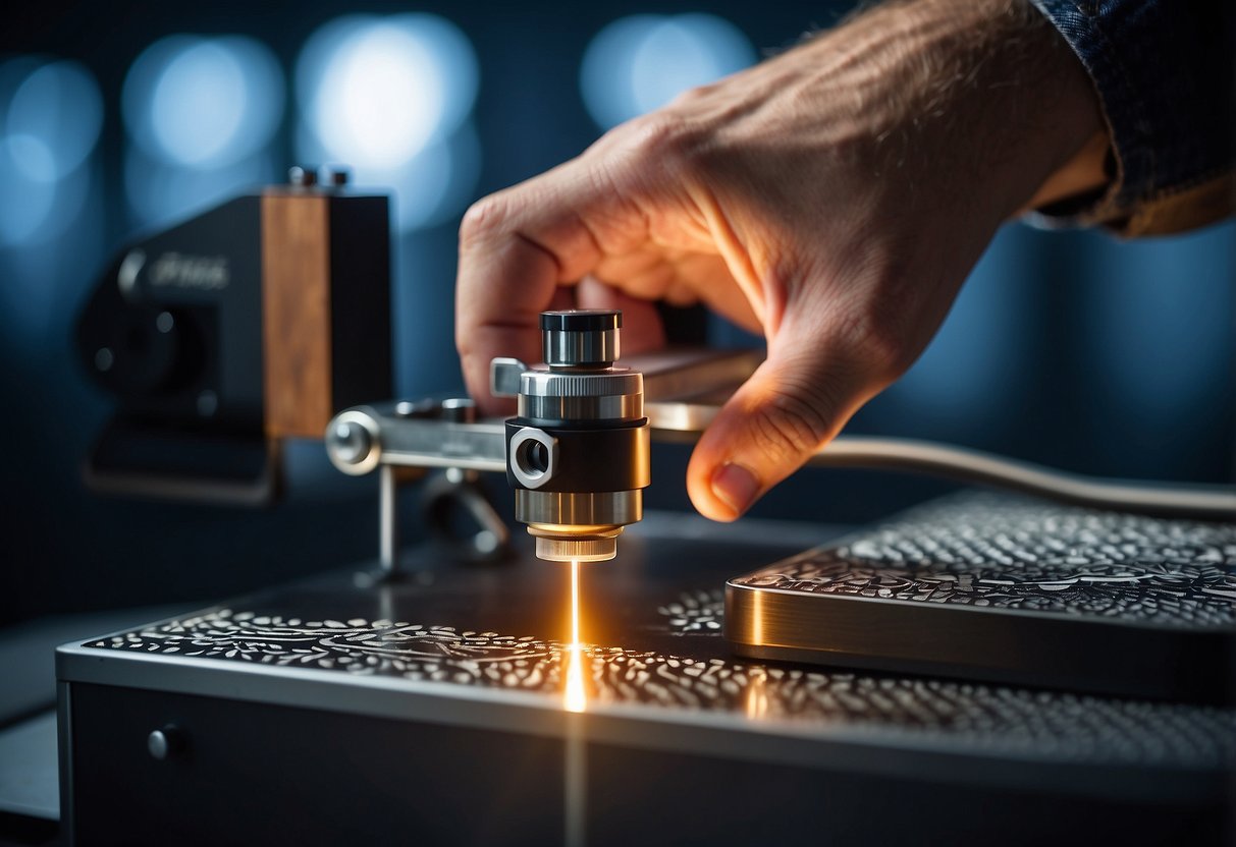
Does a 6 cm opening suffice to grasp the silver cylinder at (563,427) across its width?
Yes
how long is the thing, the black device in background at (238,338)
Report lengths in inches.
4.8 in
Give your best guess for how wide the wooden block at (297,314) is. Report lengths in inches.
0.8 in
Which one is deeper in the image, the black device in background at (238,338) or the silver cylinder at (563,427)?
The black device in background
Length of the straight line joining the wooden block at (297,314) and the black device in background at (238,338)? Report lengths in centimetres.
2.4 cm
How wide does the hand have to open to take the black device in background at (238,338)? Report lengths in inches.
3.1 in
